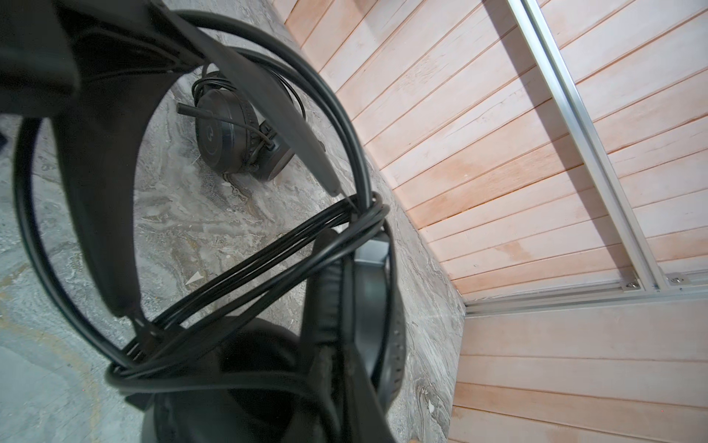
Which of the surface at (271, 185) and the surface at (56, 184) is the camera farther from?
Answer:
the surface at (271, 185)
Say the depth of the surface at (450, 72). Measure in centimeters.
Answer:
52 cm
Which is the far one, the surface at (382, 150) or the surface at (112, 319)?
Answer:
the surface at (382, 150)
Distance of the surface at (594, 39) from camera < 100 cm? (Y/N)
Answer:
Y
